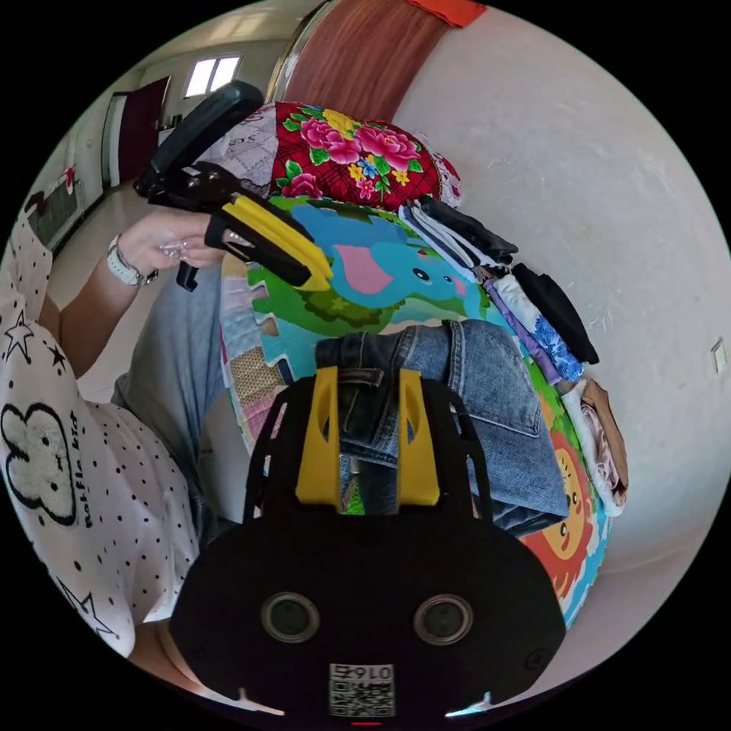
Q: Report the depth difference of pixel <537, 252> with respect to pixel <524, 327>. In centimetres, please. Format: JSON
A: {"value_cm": 12.3}
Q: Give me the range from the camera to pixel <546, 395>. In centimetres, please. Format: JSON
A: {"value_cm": 45.2}
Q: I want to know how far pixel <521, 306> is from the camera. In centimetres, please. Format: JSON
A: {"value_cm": 49.7}
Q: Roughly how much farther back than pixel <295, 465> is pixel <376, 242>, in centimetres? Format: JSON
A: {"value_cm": 42.0}
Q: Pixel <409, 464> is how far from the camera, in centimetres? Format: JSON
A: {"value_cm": 6.8}
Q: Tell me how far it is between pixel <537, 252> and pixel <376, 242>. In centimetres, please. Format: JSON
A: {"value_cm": 71.2}
